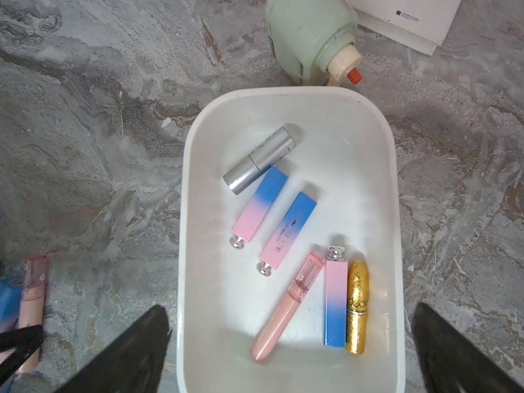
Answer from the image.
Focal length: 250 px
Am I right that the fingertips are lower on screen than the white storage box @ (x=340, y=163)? Yes.
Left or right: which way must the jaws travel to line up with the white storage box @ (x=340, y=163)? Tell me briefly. Right, I think.
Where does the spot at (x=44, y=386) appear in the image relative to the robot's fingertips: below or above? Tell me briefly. In the image, the spot at (x=44, y=386) is below the robot's fingertips.
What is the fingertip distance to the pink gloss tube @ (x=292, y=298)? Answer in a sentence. That's about 15.2 centimeters.
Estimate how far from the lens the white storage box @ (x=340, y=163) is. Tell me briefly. 25.9 centimeters from the camera.
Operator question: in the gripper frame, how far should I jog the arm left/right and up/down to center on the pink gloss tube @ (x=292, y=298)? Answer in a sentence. Move the gripper 0.2 centimeters to the left and 11.3 centimeters down.
